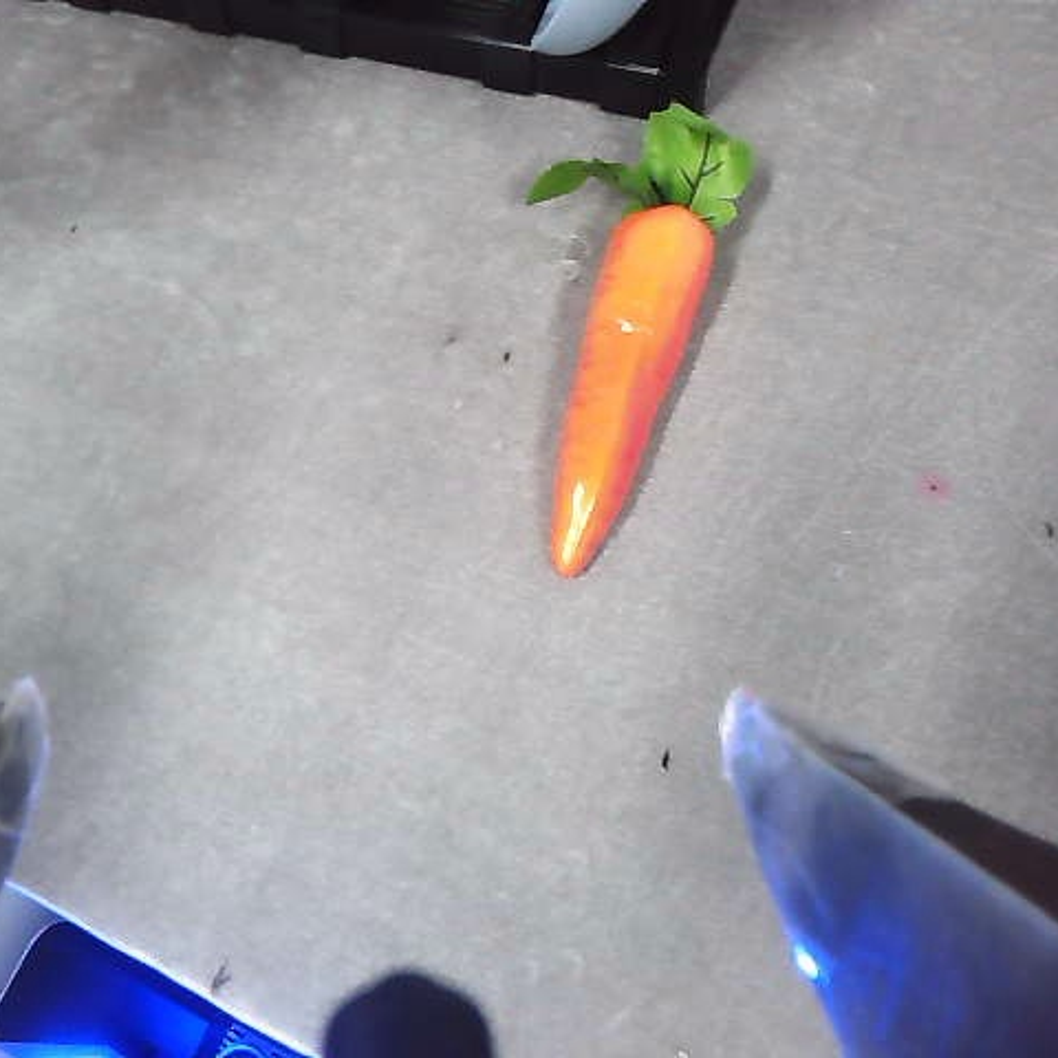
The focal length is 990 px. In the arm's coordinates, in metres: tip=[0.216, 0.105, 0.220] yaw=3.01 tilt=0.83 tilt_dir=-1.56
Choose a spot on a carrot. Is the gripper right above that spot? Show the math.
Carrot: at (624, 375)
Where the gripper would land: (486, 886)
Error right in the image: about 0.057 m
Error up in the image: about 0.166 m
Image right, in the arm's axes = (cos(yaw), sin(yaw)) = (cos(3.01), sin(3.01)) = (-0.991, 0.131)
Image up, in the arm's axes = (-sin(yaw), cos(yaw)) = (-0.131, -0.991)
Move = error right * image right + error up * image up = 0.057 * (-0.991, 0.131) + 0.166 * (-0.131, -0.991) = (-0.078, -0.157) m
New position = tip + move = (0.216, 0.105) + (-0.078, -0.157) = (0.138, -0.052) m
Distance to move = sqrt((-0.078)^2 + (-0.157)^2) = 0.175 m
Lined up (within 0.02 m)? 0.175 >= 0.02, so no
